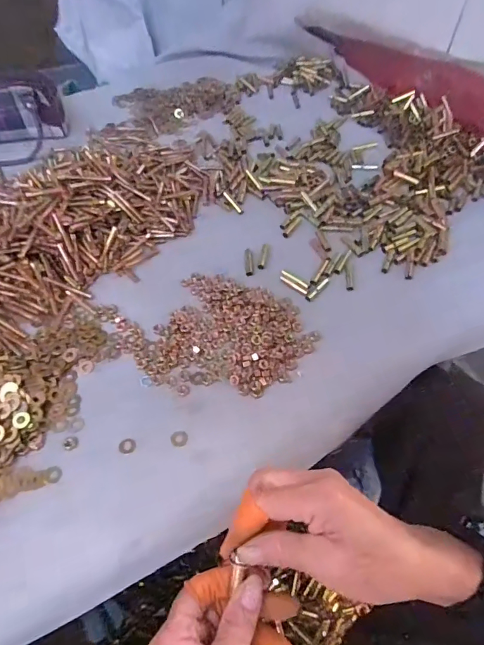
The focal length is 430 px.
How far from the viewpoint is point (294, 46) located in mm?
1191

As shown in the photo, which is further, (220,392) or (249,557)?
(220,392)

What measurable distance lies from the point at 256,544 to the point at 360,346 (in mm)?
321

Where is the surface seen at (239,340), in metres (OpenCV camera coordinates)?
(-0.003, 0.022, 0.517)

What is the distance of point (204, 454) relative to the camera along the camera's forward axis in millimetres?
449

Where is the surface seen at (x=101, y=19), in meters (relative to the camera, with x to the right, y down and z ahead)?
(-0.500, -1.078, 1.534)

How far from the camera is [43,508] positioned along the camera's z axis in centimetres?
41.3

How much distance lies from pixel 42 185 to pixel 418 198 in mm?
562

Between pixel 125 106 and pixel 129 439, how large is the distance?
754mm

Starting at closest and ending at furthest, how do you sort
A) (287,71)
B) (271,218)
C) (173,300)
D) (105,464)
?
1. (105,464)
2. (173,300)
3. (271,218)
4. (287,71)

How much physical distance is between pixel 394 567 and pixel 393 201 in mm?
552

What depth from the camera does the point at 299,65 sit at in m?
1.00

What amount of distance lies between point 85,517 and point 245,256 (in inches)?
14.75

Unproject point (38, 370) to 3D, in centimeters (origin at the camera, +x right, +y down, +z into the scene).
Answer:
(-23.2, 5.5, 49.2)

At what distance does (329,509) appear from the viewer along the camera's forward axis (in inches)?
10.60

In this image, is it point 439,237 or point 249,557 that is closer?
point 249,557

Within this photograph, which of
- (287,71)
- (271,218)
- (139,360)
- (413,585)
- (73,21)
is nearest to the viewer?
(413,585)

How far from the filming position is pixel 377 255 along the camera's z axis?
1.976 ft

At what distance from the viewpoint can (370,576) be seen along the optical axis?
26.6cm

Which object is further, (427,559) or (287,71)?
(287,71)

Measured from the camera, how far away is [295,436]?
0.47 meters

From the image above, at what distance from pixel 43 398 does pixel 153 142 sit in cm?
54.9

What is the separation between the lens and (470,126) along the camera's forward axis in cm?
78.4
